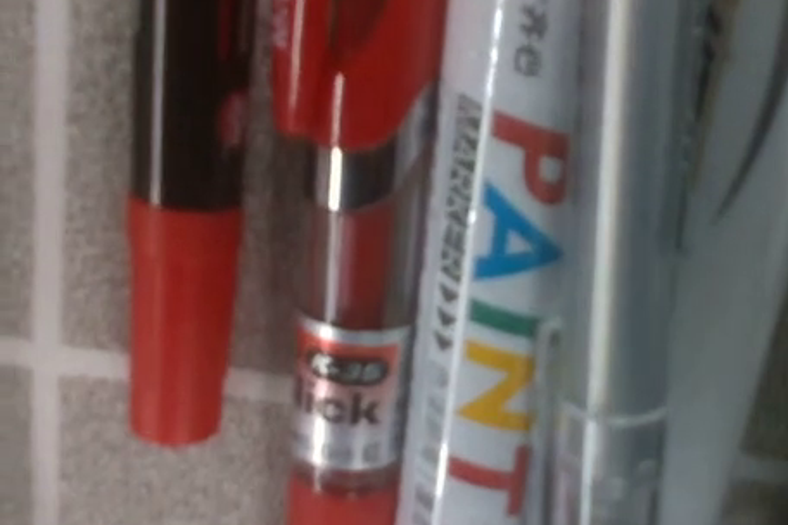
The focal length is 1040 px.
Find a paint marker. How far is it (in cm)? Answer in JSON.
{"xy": [508, 69], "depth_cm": 8.6}
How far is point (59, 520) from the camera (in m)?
0.119
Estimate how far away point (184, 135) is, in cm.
9.0
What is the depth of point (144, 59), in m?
0.089
